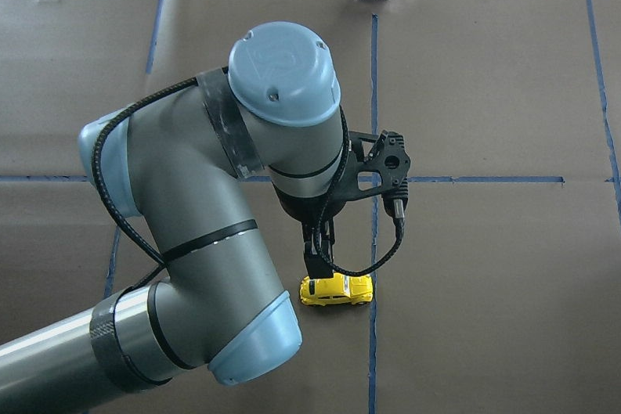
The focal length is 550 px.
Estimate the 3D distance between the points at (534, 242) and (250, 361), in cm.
57.4
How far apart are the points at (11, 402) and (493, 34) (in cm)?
91.6
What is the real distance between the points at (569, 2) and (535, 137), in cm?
30.6
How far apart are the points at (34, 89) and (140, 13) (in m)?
0.231
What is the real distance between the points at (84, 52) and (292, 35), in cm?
77.8
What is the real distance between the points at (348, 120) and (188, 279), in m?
0.591
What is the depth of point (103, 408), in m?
0.764
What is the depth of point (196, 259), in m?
0.395
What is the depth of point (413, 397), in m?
0.780
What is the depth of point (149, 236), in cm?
85.9
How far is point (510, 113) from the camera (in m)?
0.944
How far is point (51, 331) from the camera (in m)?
0.419
